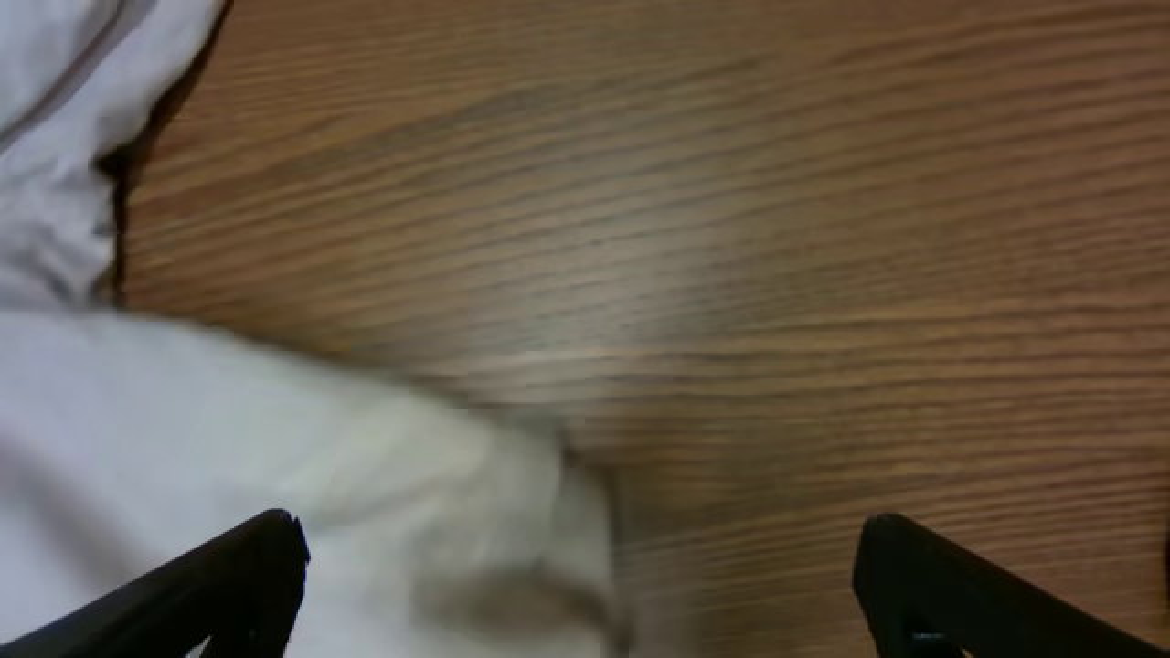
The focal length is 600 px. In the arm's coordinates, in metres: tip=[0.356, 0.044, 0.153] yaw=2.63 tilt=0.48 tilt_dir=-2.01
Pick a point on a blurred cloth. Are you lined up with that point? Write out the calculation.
Blurred cloth: at (218, 456)
Spot straight below the gripper: (594, 424)
Error right in the image ≈ -0.169 m
Error up in the image ≈ -0.017 m
Image right, in the arm's axes = (cos(yaw), sin(yaw)) = (cos(2.63), sin(2.63)) = (-0.872, 0.490)
Image up, in the arm's axes = (-sin(yaw), cos(yaw)) = (-0.490, -0.872)
Move = error right · image right + error up · image up = -0.169 · (-0.872, 0.490) + (-0.017) · (-0.490, -0.872) = (0.156, -0.068) m
Target = tip + move = (0.356, 0.044) + (0.156, -0.068) = (0.512, -0.024) m
Length of the move = √(0.156² + (-0.068)²) = 0.170 m
Lined up (within 0.02 m)? 0.170 ≥ 0.02, so no
